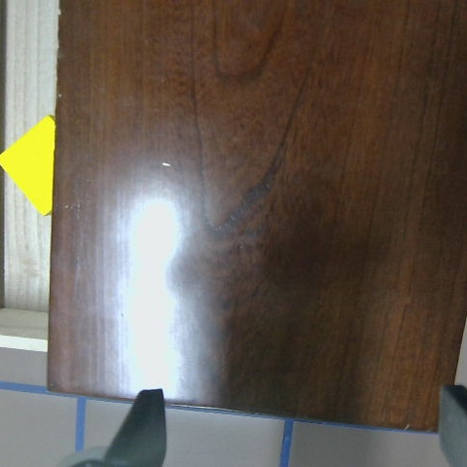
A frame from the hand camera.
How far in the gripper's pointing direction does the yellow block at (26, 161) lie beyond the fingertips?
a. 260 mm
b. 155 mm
b. 155 mm
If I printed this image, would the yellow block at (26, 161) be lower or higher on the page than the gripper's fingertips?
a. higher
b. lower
a. higher
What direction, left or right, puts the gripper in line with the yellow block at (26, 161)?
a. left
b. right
a. left
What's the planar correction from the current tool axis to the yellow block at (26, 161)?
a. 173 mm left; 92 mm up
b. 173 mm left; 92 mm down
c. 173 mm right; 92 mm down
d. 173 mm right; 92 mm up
a. 173 mm left; 92 mm up
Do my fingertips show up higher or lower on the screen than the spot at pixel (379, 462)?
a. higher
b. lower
a. higher
